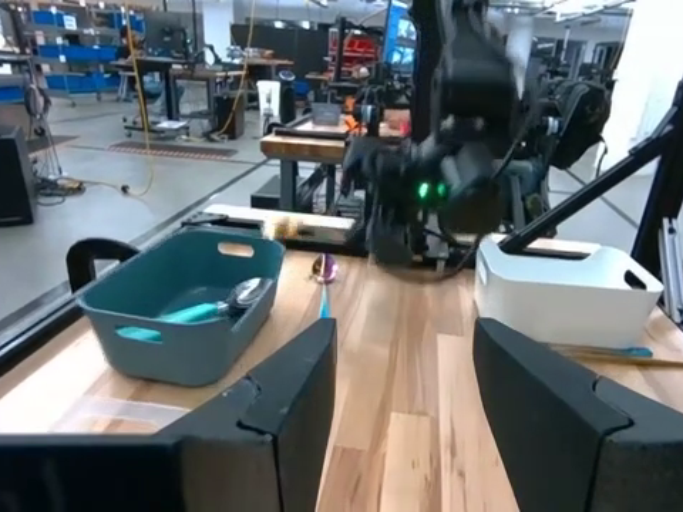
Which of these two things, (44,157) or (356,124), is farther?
(44,157)

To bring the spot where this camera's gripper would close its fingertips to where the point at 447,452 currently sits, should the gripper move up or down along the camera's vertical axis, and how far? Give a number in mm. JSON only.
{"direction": "down", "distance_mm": 143}

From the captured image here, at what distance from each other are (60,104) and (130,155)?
1279 millimetres

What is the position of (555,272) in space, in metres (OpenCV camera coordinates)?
(0.299, 0.023, 0.625)

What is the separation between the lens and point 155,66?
5.086 metres

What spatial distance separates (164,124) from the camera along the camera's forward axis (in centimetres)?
541.7

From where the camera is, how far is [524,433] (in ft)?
0.258

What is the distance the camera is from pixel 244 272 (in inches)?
23.69

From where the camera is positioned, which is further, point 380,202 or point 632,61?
point 632,61

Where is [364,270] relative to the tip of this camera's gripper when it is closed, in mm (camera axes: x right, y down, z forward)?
(20, 3, 593)

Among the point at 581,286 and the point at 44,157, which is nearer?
the point at 581,286

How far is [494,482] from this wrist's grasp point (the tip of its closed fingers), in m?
0.304

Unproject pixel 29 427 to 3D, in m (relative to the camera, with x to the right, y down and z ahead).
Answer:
(-0.255, 0.141, 0.389)

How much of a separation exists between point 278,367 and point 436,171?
0.410 metres

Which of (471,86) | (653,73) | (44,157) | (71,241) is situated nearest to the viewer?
(471,86)

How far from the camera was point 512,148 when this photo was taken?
44.8 cm

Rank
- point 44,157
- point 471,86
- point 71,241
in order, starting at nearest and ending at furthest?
point 471,86 < point 71,241 < point 44,157

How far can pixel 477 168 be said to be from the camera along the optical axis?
0.412m

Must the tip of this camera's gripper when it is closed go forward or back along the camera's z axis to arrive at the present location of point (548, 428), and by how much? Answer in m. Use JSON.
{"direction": "back", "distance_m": 0.038}

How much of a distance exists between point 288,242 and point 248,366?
32.1 centimetres

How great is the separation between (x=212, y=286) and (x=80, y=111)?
235.58 inches

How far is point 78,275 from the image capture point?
65.6cm

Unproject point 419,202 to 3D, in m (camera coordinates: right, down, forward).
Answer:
(0.086, -0.059, 0.506)

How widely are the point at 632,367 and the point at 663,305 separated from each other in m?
0.194

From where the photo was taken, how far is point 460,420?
41.0 centimetres

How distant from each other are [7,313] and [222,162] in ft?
9.547

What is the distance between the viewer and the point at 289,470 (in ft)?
0.211
